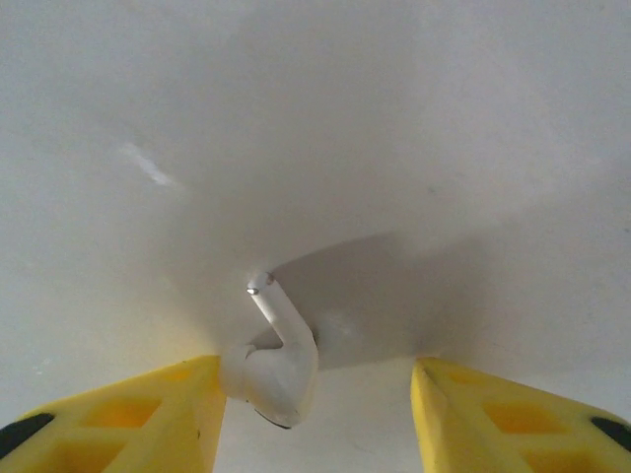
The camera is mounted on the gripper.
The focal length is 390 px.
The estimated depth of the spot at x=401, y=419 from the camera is 9.8 cm.
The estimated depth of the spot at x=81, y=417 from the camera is 6.4 cm.
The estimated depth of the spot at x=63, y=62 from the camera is 6.6 cm.
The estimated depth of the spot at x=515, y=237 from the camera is 7.7 cm.
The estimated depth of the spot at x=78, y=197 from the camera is 7.6 cm.
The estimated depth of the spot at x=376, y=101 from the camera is 6.7 cm.
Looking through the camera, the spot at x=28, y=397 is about 9.9 cm away.
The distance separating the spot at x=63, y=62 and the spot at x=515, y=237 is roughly 9.0 cm.
